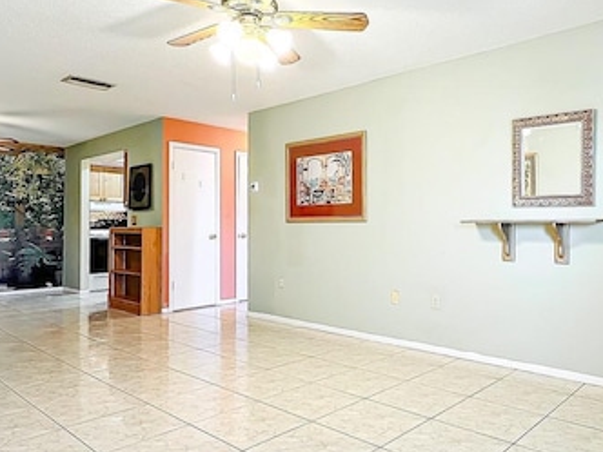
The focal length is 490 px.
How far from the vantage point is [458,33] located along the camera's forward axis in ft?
11.0

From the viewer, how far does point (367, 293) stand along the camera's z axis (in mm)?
4537

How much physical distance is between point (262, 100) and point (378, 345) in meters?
2.81

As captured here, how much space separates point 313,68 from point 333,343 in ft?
7.90

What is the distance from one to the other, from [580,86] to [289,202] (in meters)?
3.04

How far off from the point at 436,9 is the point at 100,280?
7.22m

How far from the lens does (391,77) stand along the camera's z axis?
4328mm

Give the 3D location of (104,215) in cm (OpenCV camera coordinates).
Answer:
(-356, -20, 946)

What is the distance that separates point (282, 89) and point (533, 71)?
2376 millimetres

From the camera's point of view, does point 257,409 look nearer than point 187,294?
Yes

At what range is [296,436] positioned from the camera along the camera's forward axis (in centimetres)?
246

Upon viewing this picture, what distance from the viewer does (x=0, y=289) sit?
26.4 ft

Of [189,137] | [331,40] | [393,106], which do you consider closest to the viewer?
[331,40]

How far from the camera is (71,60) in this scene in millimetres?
4168

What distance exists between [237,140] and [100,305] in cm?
292

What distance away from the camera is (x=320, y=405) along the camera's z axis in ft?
9.45

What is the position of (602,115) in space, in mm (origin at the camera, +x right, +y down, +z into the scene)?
(1949, -715, 3030)

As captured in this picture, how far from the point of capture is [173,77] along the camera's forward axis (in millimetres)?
4529

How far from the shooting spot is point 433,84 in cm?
400

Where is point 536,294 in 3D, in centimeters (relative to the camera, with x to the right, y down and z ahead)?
(166, 48, 334)

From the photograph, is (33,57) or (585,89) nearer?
(585,89)

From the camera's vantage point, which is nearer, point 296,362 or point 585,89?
point 585,89

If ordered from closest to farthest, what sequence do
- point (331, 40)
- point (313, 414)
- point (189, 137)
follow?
1. point (313, 414)
2. point (331, 40)
3. point (189, 137)
